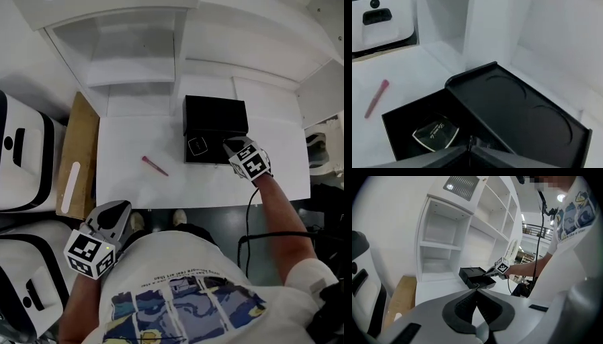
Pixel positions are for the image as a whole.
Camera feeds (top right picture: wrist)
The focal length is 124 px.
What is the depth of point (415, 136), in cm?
18.6
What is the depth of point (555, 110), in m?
0.203
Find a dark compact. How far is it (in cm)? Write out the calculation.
Pixel: (435, 133)
Opposite edges: (424, 147), (448, 119)
Apparent span = sqrt((448 - 424)^2 + (147 - 119)^2) = 37 px
True span ≈ 6.1 cm
Depth = focal length * true span / apparent span = 124 * 6.1 / 37 = 20.4 cm
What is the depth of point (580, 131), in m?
0.169
